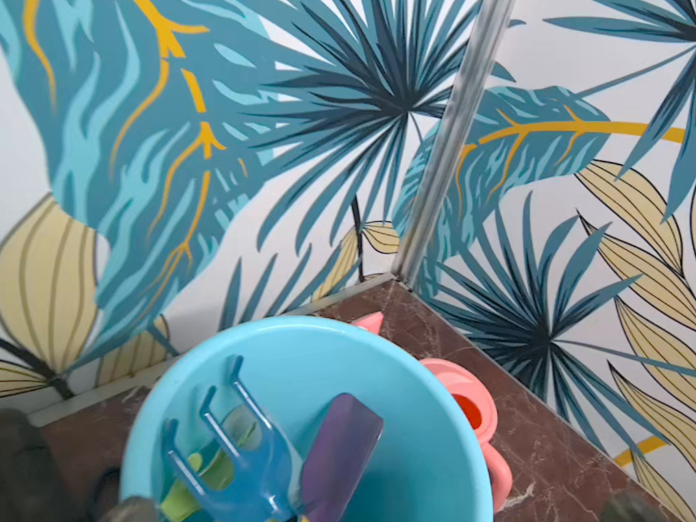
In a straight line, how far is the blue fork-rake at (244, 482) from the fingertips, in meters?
roughly 0.242m
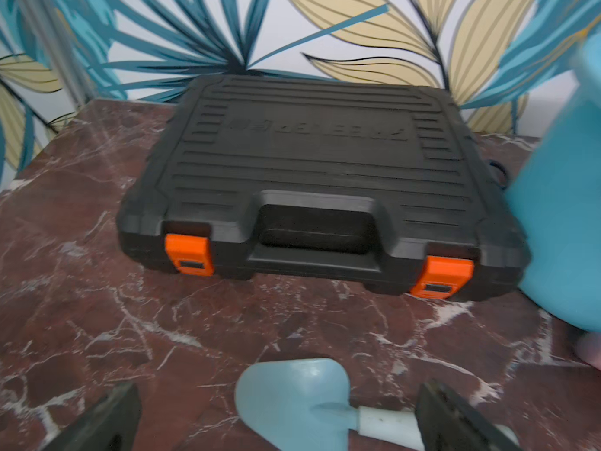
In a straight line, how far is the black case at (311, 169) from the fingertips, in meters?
roughly 0.226m
